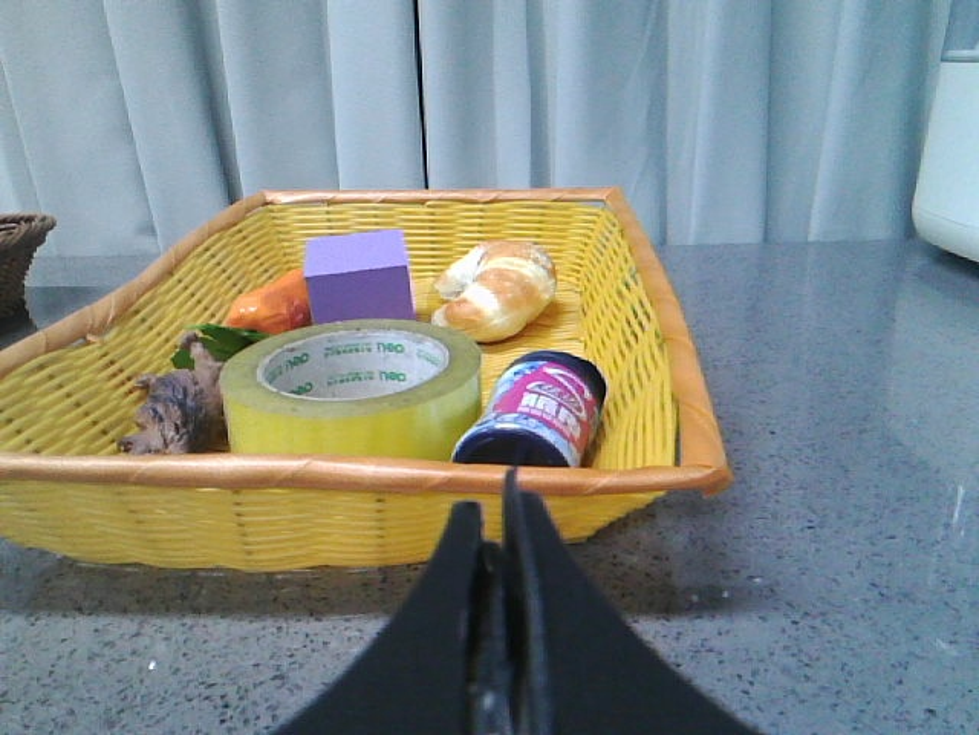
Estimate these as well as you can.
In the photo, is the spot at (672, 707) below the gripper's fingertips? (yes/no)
Yes
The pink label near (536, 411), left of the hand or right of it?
Right
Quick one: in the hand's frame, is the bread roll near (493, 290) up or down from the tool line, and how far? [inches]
2.2 inches down
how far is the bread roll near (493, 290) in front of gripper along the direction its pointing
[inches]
~13.5 inches
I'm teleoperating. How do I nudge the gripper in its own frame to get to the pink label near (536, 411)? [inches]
0.6 inches right; 2.0 inches down; 6.3 inches forward
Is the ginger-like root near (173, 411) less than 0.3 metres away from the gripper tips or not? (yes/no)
Yes
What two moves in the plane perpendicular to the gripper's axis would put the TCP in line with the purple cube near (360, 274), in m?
0.078 metres left; 0.042 metres down
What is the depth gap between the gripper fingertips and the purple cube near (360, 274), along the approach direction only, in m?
~0.326 metres
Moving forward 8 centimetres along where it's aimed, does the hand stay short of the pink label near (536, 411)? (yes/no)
Yes
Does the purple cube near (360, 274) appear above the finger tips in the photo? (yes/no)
Yes
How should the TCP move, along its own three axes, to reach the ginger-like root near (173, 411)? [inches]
5.6 inches left; 2.8 inches down; 8.0 inches forward
